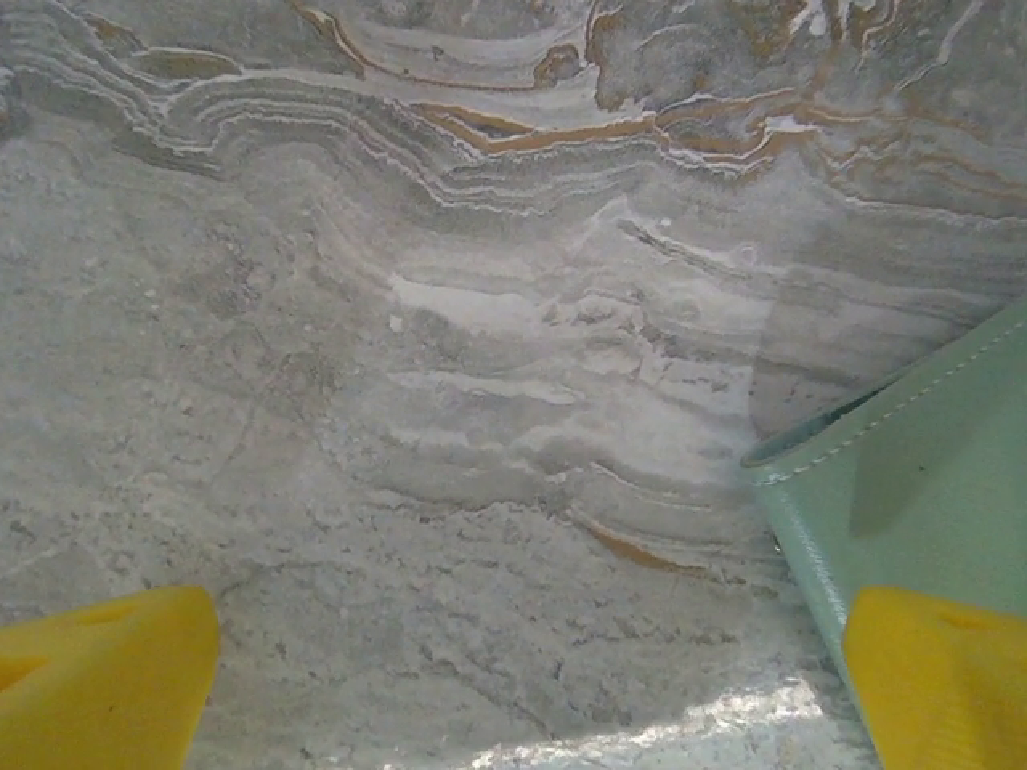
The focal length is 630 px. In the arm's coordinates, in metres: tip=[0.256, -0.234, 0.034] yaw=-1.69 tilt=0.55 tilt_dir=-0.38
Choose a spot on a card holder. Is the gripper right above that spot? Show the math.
Card holder: pixel (917, 466)
Spot straight below the gripper: (513, 592)
Gap right in the picture: about 0.067 m
Gap up in the picture: about 0.023 m
Picture right, in the arm's axes = (cos(yaw), sin(yaw)) = (cos(-1.69), sin(-1.69)) = (-0.119, -0.993)
Picture up, in the arm's axes = (-sin(yaw), cos(yaw)) = (0.993, -0.119)
Move = gap right * picture right + gap up * picture up = 0.067 * (-0.119, -0.993) + 0.023 * (0.993, -0.119) = (0.015, -0.069) m
Target = tip + move = (0.256, -0.234) + (0.015, -0.069) = (0.271, -0.303) m
Length of the move = sqrt(0.015^2 + (-0.069)^2) = 0.071 m
Lined up (within 0.02 m)? 0.071 >= 0.02, so no
